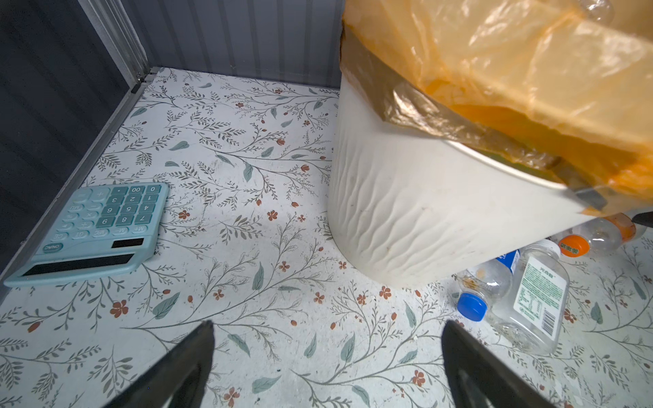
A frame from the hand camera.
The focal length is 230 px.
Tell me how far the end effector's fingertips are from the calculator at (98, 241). About 0.338m straight-line.
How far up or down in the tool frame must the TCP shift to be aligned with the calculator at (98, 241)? You'd move 0.077m down.
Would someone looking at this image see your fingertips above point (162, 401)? Yes.
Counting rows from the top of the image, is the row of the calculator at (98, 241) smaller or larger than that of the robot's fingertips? The row number is smaller for the calculator at (98, 241).
